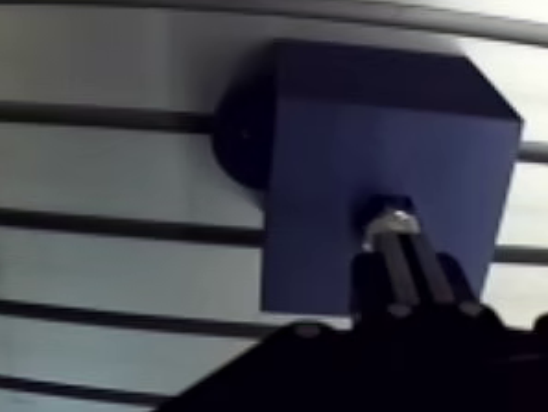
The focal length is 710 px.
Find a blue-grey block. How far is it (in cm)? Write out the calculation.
Pixel: (395, 124)
Edges: (269, 176), (507, 184)
Size in the image = √((507 − 269)² + (184 − 176)²) = 238 px
Physical size ≈ 7.4 cm
Depth = focal length × physical size ÷ size in the image = 710 × 7.4 ÷ 238 = 22.1 cm
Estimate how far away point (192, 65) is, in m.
0.268
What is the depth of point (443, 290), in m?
0.147
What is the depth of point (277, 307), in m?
0.231
